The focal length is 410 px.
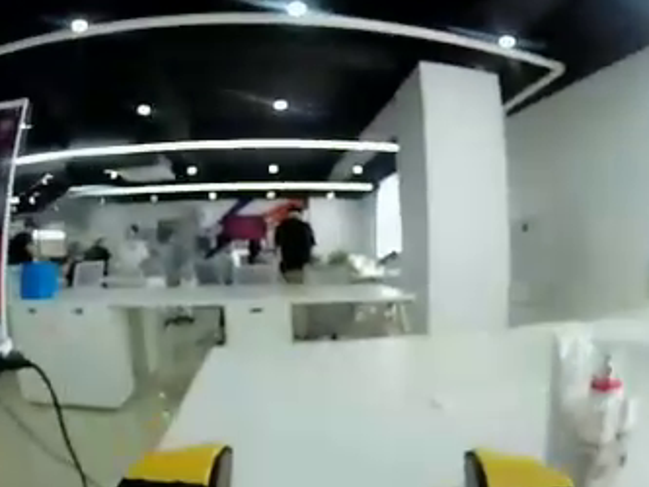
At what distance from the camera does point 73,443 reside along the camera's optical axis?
182.2cm

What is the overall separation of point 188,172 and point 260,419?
4.75 meters

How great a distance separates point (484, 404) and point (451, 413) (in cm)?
7.3

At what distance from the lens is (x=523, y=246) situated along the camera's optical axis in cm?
346.8

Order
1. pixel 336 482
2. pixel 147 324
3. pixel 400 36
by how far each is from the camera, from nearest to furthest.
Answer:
pixel 336 482 → pixel 400 36 → pixel 147 324

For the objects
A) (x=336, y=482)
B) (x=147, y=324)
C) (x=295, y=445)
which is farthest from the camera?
(x=147, y=324)

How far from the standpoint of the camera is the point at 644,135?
2.07 meters

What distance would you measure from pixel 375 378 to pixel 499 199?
247.1 cm

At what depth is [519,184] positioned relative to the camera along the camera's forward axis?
3.53 m

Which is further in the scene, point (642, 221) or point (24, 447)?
point (642, 221)

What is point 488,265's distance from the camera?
9.387 ft

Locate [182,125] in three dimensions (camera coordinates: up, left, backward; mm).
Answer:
(1336, 1619, -4357)

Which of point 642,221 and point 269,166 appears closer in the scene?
point 642,221

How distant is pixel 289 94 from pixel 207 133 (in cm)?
130.4

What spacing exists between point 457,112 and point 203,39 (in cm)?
204.6

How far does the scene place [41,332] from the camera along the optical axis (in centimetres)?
226.8

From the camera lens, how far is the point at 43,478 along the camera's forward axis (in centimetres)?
139.6

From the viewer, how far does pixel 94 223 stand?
477.7 cm

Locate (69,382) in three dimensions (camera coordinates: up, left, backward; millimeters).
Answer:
(-913, 1743, -2292)

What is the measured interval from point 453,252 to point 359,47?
1.75 meters

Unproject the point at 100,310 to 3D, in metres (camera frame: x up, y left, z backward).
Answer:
(-0.420, 1.460, -2.375)

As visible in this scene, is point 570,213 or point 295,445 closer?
point 295,445

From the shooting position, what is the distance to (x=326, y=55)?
3.13 m
